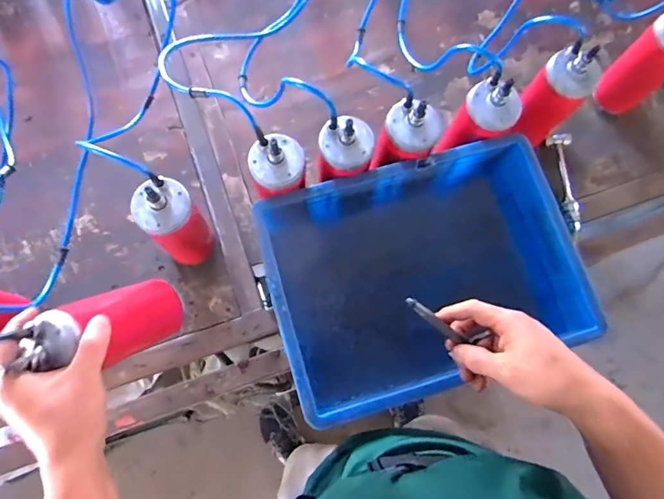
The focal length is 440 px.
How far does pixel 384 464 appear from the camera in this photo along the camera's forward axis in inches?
19.04

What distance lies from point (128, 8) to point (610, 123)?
35.29 inches

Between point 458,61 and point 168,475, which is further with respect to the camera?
point 168,475

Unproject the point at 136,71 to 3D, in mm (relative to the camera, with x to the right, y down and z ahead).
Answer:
(-345, -314, 775)

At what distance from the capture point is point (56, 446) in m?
0.379

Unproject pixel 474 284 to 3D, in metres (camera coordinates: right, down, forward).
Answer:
(0.249, 0.061, 0.787)

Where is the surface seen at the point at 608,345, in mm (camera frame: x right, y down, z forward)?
(991, 346, 1628)

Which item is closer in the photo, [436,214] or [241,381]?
[241,381]

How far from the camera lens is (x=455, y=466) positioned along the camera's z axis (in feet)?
1.461

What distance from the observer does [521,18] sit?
88.4cm

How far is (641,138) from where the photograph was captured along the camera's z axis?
0.804 metres

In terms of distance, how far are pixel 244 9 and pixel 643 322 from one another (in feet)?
5.259

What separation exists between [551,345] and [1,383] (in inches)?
19.81

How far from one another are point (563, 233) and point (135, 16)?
81.0cm

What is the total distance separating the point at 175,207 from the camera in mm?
561

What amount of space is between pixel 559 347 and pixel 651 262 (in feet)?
4.292

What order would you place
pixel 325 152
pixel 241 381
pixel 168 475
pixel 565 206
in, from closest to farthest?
pixel 325 152 → pixel 241 381 → pixel 565 206 → pixel 168 475

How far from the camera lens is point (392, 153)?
0.627 m

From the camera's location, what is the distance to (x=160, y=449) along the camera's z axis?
1.317 metres

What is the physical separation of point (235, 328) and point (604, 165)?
2.291 ft

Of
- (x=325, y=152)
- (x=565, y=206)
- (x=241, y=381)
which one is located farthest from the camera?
(x=565, y=206)

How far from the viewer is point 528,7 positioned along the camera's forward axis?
878 mm

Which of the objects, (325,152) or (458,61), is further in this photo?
(458,61)
